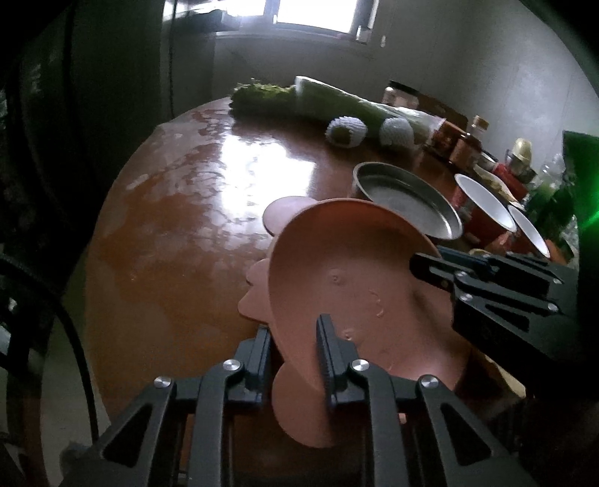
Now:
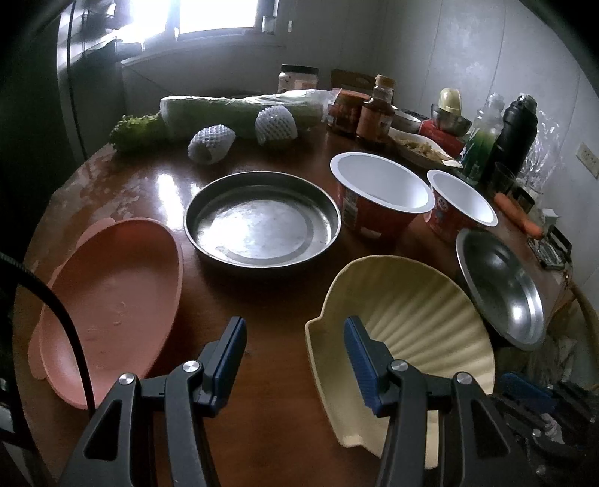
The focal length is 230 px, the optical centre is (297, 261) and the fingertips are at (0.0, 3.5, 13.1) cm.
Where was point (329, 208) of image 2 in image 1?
[447, 213]
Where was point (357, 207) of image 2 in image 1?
[472, 216]
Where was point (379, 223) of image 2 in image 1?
[481, 232]
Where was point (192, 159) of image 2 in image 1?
[327, 139]
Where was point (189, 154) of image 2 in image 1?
[327, 133]
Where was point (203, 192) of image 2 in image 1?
[359, 170]
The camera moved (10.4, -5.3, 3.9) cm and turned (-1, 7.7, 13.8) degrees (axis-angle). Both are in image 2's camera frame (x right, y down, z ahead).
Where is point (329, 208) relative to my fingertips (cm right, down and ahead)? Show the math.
Match in image 1: (447, 213)
Lens distortion: too large to triangulate
Depth by eye ≈ 21.9 cm
Right of the camera ≈ 3.2 cm
Down from the camera ≈ -5.2 cm
Offset = (right, down, depth) - fingertips = (3.2, -5.2, 21.9) - (0.0, 3.5, 13.1) = (3.2, -8.7, 8.8) cm
Between the fingers? no
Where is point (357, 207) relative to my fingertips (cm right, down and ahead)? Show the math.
Match in image 1: (472, 216)
Lens distortion: too large to triangulate
Depth by eye ≈ 19.3 cm
Right of the camera ≈ 5.3 cm
Down from the camera ≈ -4.8 cm
Offset = (right, down, depth) - fingertips = (5.3, -4.8, 19.3) - (0.0, 3.5, 13.1) = (5.3, -8.3, 6.2) cm
Between the fingers? no
